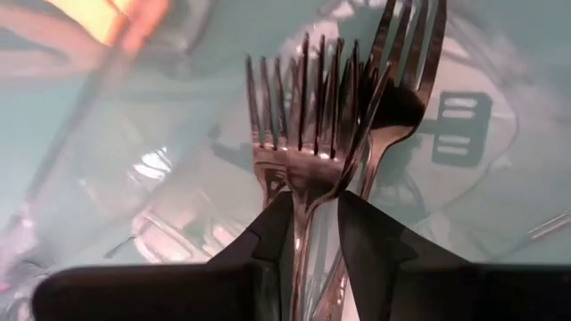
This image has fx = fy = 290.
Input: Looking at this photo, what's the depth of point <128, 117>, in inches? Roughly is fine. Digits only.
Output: 7
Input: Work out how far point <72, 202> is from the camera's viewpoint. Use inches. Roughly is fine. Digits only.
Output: 8
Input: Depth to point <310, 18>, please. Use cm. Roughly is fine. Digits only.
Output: 13
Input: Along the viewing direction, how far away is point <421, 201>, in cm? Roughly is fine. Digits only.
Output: 14
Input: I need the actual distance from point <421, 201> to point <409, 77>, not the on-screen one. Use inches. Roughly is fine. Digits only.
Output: 2
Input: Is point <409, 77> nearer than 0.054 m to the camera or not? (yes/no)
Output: no
